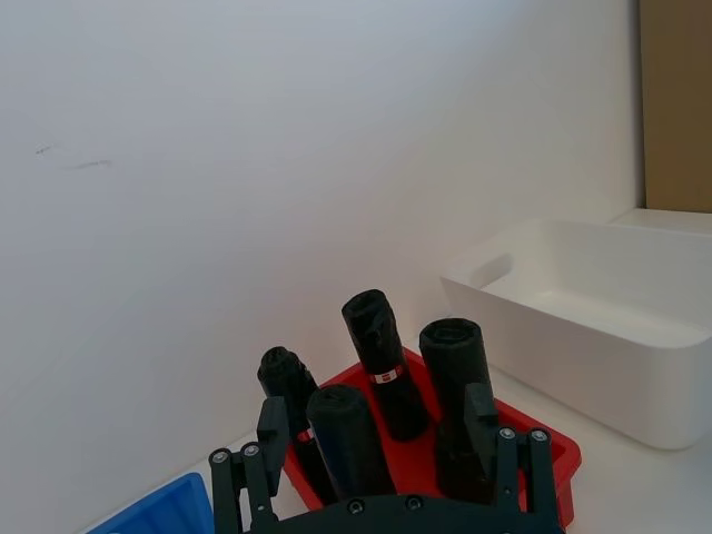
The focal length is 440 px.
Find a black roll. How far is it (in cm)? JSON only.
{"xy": [339, 416], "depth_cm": 27.0}
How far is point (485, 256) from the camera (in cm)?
59.1
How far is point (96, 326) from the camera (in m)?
0.44
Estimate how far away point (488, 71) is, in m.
0.63
